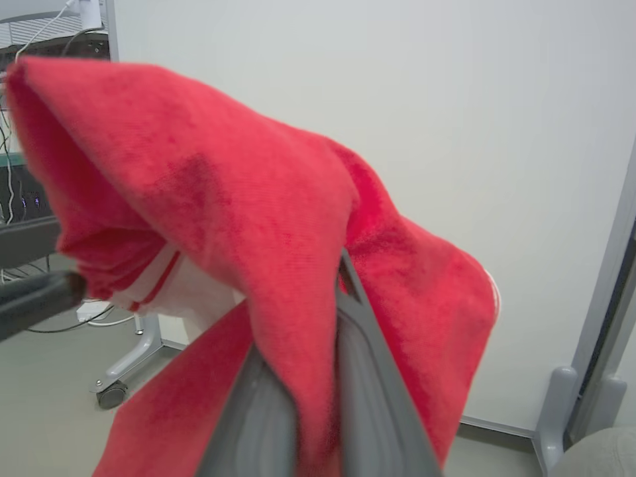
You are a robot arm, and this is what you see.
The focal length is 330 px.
Q1. Could you estimate how far the surface at (586, 302) is from the camera?
[a] 76.0 centimetres
[b] 38.0 centimetres
[c] 53.8 centimetres
[d] 26.9 centimetres
A1. [c]

Q2. By what amount is the surface at (57, 426) deeper than the surface at (610, 215)?
[a] 65.3 centimetres
[b] 37.9 centimetres
[c] 22.0 centimetres
A2. [c]

Q3. What's the spatial distance between the surface at (610, 215) and the surface at (46, 391)?
[a] 127.5 centimetres
[b] 187.0 centimetres
A3. [a]

Q4. Camera-to-surface at (610, 213) range?
[a] 88.6 centimetres
[b] 49.0 centimetres
A4. [b]

Q5. Is it the surface at (560, 262) or the surface at (46, 391) that's closer to the camera?
[a] the surface at (560, 262)
[b] the surface at (46, 391)
A5. [a]

Q6. Estimate the distance between the camera and the surface at (545, 98).
[a] 68.5 centimetres
[b] 98.4 centimetres
[c] 47.6 centimetres
[d] 33.1 centimetres
A6. [c]

